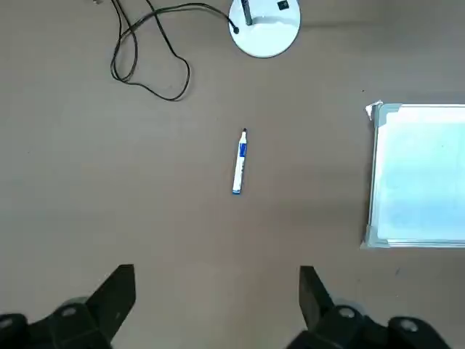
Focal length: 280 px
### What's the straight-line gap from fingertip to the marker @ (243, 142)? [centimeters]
44.5

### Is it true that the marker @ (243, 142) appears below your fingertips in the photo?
no

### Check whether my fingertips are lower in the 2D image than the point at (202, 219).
yes

